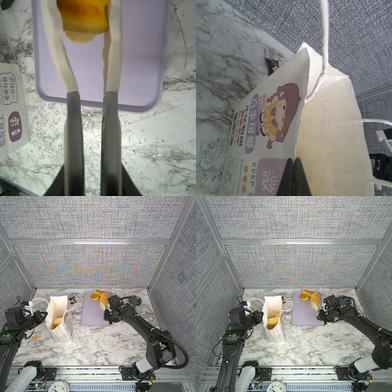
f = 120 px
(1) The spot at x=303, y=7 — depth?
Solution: 45.5 cm
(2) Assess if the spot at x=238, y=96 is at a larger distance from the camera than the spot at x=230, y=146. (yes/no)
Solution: yes
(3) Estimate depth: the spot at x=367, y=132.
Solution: 82.5 cm
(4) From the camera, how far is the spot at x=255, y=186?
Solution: 12.9 cm
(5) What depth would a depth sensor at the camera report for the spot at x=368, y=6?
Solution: 44.2 cm
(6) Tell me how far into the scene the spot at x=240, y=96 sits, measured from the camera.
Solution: 33.6 cm
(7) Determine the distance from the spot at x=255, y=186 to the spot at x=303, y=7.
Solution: 54.1 cm
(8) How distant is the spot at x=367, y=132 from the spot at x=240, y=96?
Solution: 85.5 cm
